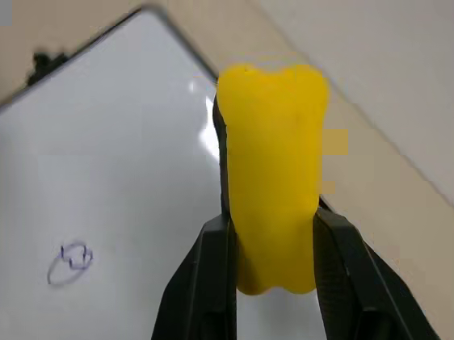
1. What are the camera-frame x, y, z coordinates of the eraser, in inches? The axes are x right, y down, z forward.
[0.4, -0.2, 3.6]
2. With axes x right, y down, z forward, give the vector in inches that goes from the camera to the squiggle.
[-3.9, 1.6, 7.3]
